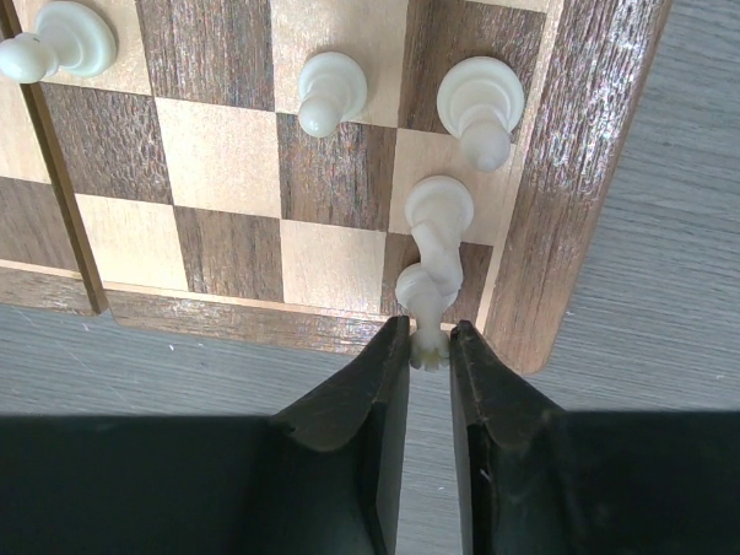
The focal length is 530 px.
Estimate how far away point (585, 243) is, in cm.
14.8
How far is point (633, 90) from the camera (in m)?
0.122
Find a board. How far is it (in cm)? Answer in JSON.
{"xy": [250, 242], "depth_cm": 15.2}
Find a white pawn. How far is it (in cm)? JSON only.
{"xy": [70, 46], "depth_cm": 11.3}
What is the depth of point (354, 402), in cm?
8.6
